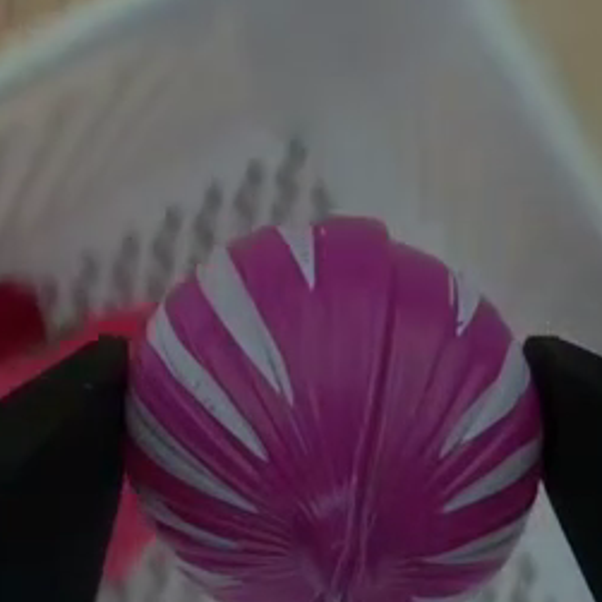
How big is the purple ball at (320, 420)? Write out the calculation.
Real span ≈ 5.1 cm
Opposite edges: (182, 283), (481, 581)
Span in pixels = √((481 − 182)² + (581 − 283)²) = 422 px
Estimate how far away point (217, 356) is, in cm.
9.0
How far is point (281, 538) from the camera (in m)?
0.087
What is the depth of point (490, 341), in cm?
9.2
